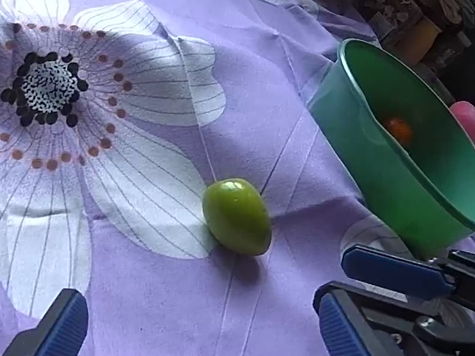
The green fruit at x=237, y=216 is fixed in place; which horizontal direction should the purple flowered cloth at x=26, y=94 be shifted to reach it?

Right

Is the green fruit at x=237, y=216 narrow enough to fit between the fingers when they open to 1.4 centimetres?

Nope

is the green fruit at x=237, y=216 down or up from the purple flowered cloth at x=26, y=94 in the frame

Down

